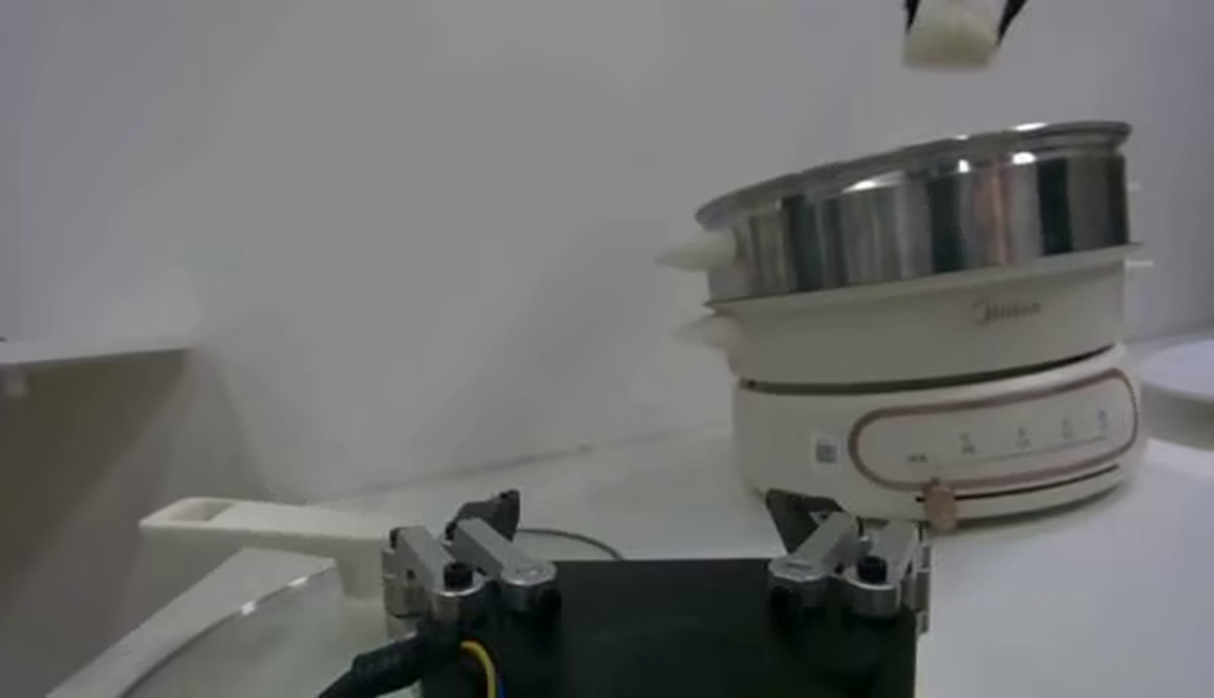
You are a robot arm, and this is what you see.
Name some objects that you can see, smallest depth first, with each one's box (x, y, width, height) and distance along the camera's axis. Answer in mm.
1. stainless steel steamer pot: [696, 121, 436, 266], 336 mm
2. white electric cooker: [662, 123, 482, 404], 353 mm

